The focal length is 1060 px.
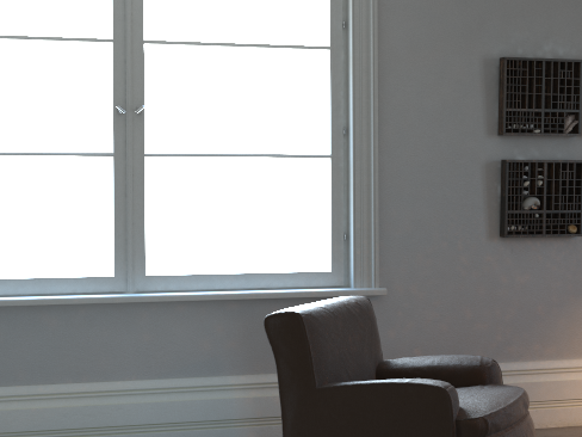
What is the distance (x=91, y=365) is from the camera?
5087 millimetres

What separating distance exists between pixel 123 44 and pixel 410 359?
2053 millimetres

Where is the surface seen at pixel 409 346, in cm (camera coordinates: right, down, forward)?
(62, 67, 557)

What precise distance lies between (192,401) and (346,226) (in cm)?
120

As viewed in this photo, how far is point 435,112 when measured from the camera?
5605mm

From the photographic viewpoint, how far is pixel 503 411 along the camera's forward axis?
4004 mm

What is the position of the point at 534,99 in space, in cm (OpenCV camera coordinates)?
(131, -64, 576)

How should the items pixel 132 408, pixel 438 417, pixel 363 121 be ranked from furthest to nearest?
pixel 363 121
pixel 132 408
pixel 438 417

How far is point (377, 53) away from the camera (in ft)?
17.9

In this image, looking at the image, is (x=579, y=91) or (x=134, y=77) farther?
(x=579, y=91)

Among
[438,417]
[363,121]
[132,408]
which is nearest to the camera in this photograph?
[438,417]

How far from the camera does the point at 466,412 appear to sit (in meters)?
3.93

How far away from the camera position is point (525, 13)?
5752 mm

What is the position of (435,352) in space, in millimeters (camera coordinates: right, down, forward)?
(762, 707, 5620)

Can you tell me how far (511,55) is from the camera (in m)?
5.73

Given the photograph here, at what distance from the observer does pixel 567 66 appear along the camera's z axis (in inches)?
228

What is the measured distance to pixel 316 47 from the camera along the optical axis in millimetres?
5444

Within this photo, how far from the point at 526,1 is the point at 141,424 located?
9.89 ft

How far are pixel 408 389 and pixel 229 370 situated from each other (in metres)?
1.54

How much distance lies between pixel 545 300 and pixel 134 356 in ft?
7.40

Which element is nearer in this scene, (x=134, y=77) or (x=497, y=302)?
(x=134, y=77)

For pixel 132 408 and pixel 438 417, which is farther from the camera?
pixel 132 408

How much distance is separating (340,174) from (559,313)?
1.46 meters
